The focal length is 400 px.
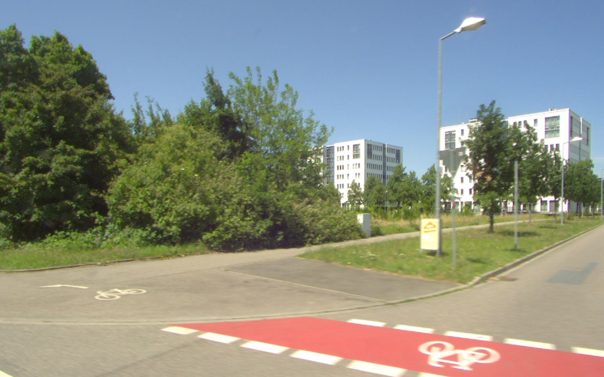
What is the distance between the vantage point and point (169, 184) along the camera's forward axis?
578 inches

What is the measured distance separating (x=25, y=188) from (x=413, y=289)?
14576mm

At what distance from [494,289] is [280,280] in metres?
4.59

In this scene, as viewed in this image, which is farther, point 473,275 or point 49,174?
point 49,174

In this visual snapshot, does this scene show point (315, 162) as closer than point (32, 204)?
No

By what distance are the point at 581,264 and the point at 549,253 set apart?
3.63 meters

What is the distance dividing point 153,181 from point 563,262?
47.1 feet

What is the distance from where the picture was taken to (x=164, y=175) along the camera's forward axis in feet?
50.3

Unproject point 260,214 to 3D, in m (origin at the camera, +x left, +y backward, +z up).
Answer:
(1.60, -15.24, -0.96)

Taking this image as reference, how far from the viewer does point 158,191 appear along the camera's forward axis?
1427cm

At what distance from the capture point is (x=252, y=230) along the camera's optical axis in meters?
14.5

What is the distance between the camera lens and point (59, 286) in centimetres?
794

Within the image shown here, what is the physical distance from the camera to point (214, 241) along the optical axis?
45.3ft

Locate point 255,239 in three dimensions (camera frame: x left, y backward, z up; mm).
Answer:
(1813, -15543, -1905)

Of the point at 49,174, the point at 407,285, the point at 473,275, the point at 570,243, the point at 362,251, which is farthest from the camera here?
the point at 570,243

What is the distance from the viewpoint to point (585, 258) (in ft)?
45.0

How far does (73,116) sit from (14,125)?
2.32m

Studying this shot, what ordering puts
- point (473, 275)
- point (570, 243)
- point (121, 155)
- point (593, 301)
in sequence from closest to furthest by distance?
point (593, 301), point (473, 275), point (121, 155), point (570, 243)

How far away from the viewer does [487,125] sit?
21.0 meters

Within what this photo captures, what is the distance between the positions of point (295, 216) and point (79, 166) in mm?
8603

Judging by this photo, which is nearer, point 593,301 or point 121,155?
point 593,301

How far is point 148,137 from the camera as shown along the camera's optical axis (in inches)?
705

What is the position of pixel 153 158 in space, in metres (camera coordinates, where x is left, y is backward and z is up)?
(6.55, -17.80, 1.26)
